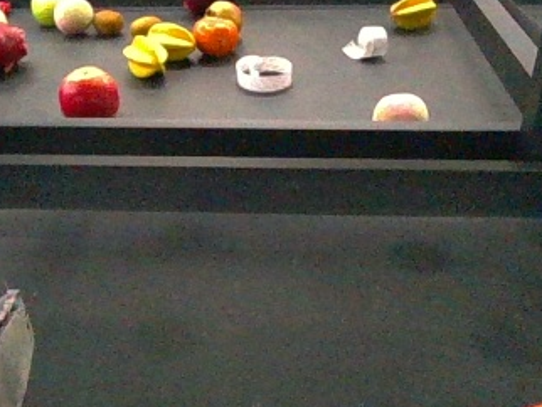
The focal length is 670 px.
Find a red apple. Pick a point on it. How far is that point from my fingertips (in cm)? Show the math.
Where the fingertips would meet: pixel (288, 308), depth ≈ 10.0 cm
Red apple: pixel (88, 89), depth ≈ 105.5 cm
Ahead = object depth − fingertip depth = 105.5 − 10.0 = 95.5 cm
Right of the fingertips ≈ -24.0 cm
Down from the fingertips ≈ -13.0 cm
Distance = √(ahead² + right² + down²) = √(95.5² + (-24.0)² + (-13.0)²) = 99.3 cm
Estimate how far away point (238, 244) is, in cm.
80.1
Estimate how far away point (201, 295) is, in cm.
73.0
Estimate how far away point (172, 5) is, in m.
1.65
